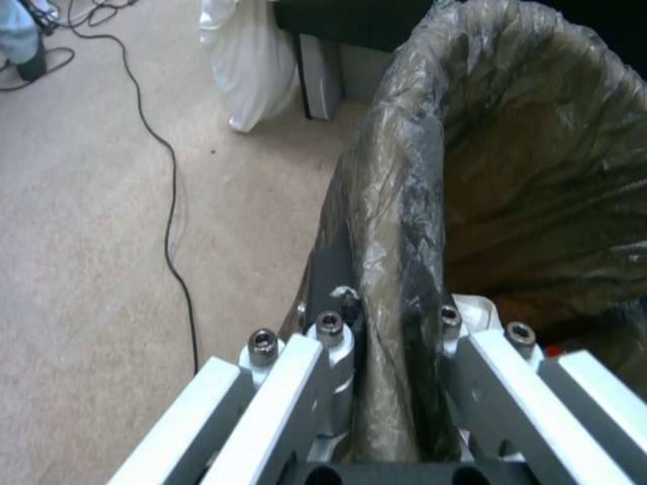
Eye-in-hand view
Q1. Is it more than 270 cm from the camera to the spot at (x=136, y=65)? Format: JSON
A1. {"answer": false}

Q2. At which pixel can you see any bag, and how far away, in centimetres? Format: JSON
A2. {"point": [539, 175], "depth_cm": 20}

